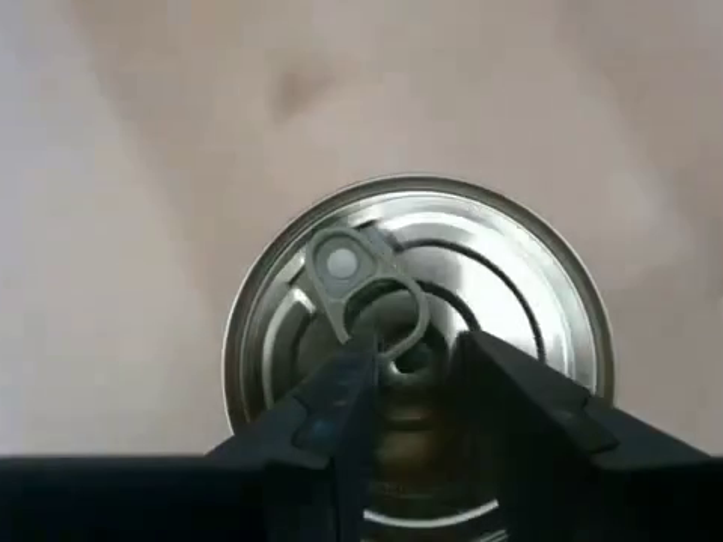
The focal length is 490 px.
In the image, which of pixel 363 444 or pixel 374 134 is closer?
pixel 363 444

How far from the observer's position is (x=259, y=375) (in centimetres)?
11.6

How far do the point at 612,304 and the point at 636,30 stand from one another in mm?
85

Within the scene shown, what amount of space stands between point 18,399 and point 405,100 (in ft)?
0.483

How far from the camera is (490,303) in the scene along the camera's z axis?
0.123 meters

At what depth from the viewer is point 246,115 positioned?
0.501ft

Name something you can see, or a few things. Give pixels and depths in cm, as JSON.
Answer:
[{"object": "pull-tab can", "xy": [414, 354], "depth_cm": 11.7}]

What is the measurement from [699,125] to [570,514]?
0.427 feet

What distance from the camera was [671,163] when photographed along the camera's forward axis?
141mm

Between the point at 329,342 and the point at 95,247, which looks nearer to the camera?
the point at 329,342

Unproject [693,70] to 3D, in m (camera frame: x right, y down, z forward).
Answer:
(0.101, -0.061, 0.143)

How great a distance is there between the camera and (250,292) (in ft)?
0.385

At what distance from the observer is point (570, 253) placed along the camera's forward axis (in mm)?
130

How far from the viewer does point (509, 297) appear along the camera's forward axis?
12.3cm

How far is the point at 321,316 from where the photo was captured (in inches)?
4.69

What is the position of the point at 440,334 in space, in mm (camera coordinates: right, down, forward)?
(20, 16, 120)

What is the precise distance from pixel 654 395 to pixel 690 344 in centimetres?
1.8

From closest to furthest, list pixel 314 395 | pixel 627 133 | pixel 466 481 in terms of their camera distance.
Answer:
pixel 314 395 → pixel 466 481 → pixel 627 133
